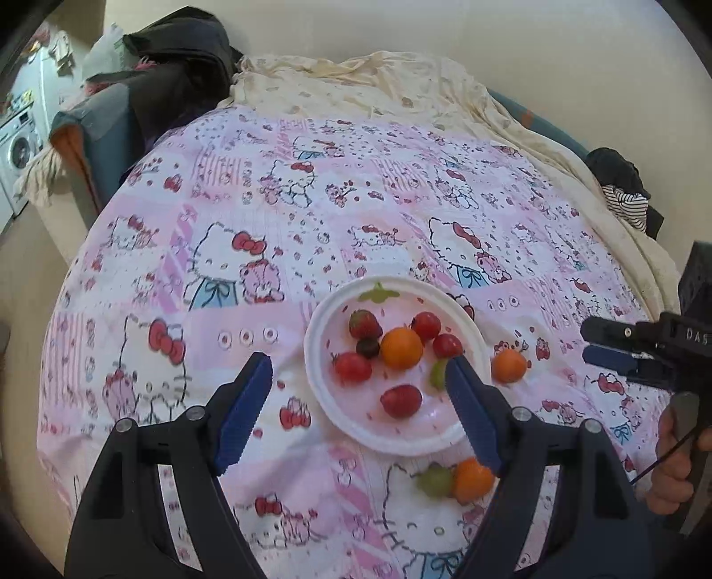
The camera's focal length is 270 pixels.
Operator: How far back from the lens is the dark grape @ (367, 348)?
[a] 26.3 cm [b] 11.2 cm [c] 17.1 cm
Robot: [a]
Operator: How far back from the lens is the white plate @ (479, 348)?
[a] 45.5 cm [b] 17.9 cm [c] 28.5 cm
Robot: [c]
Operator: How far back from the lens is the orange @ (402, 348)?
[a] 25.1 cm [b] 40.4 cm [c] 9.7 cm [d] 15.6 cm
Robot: [a]
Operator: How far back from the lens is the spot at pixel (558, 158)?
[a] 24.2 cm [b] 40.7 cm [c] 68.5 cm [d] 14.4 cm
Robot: [c]
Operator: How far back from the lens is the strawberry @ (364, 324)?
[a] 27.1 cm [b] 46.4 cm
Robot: [a]
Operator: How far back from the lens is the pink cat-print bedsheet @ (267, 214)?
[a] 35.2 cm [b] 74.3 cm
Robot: [a]
